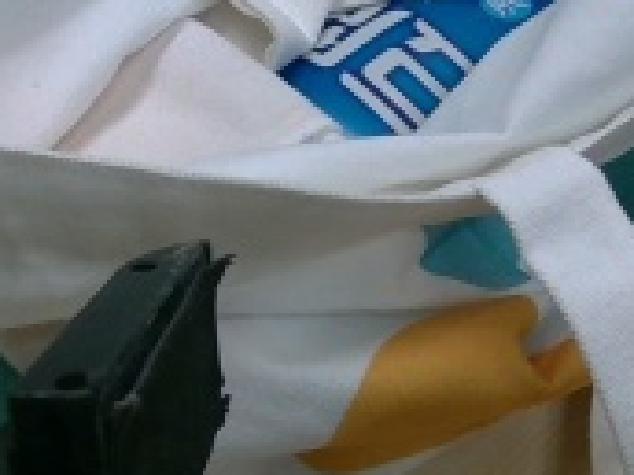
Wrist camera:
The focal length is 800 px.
Say the depth of the blue pack at (444,34). Use centimeters. Tell me briefly. -> 24.0 centimeters.
Are the camera and the bag at (223,185) separated by more than 6 centimeters? -> Yep.
Let me know whether the point at (565,53) is farther from the camera than 7.4 centimeters. -> Yep.
I need to know which is nearer the camera, the point at (399,75) or the point at (259,266). Tell me briefly. -> Looks like the point at (259,266).
In this picture, how far from the camera is the point at (193,204)? Use centimeters. Tell me briefly. -> 13.4 centimeters from the camera.
Identify whichever of the point at (591,101) and the point at (167,193) lies farther from the camera. Answer in a sentence. -> The point at (591,101) is deeper.
If you measured straight from the point at (565,53) to the bag at (223,185) with a ruler, what would you get? Use centimeters. Tell me briefly. -> 9.1 centimeters or so.
